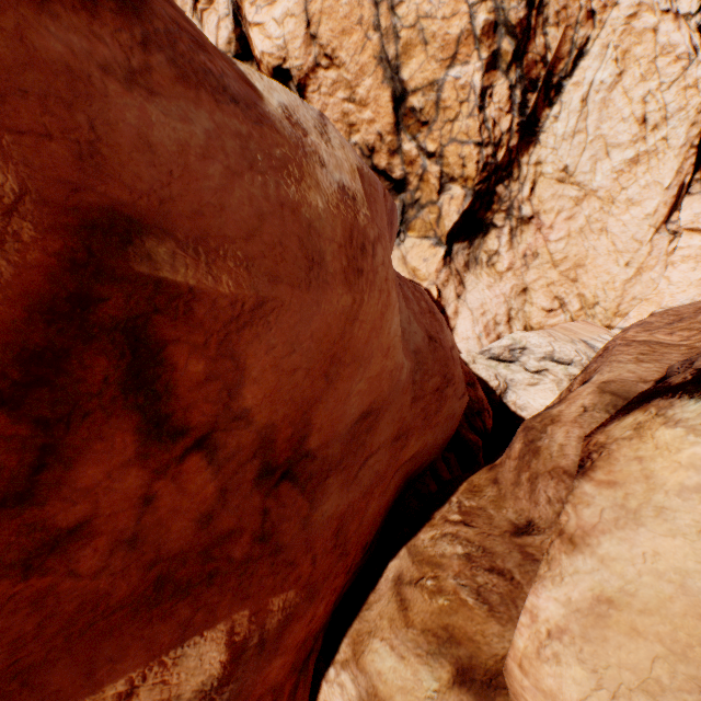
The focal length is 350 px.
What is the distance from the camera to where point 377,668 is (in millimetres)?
5051

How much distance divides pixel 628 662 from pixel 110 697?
4.08m

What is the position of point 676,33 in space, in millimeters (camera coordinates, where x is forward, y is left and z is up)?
(18625, -17315, 16850)

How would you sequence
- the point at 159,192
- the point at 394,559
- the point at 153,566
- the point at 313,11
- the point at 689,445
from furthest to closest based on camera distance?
1. the point at 313,11
2. the point at 394,559
3. the point at 689,445
4. the point at 153,566
5. the point at 159,192

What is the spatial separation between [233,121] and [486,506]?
7072 mm

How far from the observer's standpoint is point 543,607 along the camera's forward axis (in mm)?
3031

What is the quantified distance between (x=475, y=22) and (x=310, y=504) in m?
22.5

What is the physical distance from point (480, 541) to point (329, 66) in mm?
22943

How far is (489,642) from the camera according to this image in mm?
4559

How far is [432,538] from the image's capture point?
6188mm

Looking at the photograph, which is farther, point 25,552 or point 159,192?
point 25,552

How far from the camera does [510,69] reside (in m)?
18.0

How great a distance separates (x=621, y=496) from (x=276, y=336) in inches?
134

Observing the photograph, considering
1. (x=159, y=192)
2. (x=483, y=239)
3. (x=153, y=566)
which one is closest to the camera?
(x=159, y=192)

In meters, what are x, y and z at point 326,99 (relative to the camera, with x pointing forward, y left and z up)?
(19.78, 1.33, 14.19)

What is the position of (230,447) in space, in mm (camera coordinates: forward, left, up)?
(2900, 992, -802)

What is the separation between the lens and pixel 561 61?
61.9ft

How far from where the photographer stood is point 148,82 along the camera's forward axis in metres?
1.83

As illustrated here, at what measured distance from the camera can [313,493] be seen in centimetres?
427

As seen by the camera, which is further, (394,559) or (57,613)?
(394,559)

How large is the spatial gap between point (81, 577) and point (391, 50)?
22982 millimetres

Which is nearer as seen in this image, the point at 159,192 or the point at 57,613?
the point at 159,192

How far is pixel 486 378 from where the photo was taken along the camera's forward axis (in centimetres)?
2011
